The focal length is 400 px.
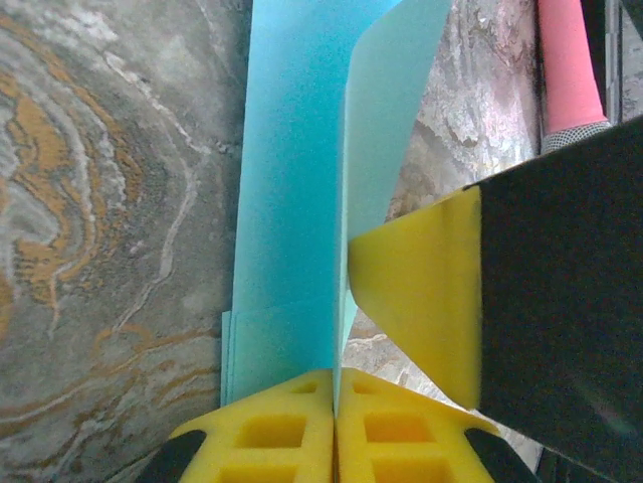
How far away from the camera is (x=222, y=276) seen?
0.262 feet

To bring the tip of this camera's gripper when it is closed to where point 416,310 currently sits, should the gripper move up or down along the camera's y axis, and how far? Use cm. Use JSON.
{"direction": "up", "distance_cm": 2.3}

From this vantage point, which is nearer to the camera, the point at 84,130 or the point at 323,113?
the point at 84,130

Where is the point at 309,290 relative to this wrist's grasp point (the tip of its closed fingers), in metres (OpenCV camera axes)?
(-0.005, -0.023, 0.003)

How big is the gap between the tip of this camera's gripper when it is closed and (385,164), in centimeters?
6.6

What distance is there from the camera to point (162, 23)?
0.226 feet

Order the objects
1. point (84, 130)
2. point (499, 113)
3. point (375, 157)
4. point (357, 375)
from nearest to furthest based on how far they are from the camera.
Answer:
1. point (84, 130)
2. point (357, 375)
3. point (375, 157)
4. point (499, 113)

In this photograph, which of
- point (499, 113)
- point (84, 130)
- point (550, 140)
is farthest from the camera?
point (550, 140)

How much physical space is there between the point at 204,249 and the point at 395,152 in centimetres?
7.1

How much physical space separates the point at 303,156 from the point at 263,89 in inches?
0.69

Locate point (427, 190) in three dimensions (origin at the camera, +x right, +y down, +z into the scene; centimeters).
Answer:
(3.9, -2.0, 15.2)

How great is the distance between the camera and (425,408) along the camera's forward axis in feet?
0.23

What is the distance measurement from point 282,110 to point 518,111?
22.3cm

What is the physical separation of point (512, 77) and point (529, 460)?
10.96 inches

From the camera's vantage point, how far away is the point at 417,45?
12.5cm

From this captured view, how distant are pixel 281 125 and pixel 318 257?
32 millimetres

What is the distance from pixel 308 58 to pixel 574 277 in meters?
0.08

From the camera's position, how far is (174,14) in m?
0.07

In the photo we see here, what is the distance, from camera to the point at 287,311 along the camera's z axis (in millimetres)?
91

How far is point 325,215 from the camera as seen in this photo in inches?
3.90

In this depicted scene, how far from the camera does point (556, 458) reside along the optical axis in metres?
0.33

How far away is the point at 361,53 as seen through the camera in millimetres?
109

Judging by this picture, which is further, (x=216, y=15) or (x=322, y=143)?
(x=322, y=143)

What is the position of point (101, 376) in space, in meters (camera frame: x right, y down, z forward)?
(-0.036, 0.021, 0.062)

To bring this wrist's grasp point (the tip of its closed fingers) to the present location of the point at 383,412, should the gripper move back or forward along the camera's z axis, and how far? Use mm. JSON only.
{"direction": "back", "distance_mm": 23}

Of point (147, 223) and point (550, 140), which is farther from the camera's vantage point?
point (550, 140)

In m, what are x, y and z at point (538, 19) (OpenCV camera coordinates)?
(0.158, -0.166, 0.291)
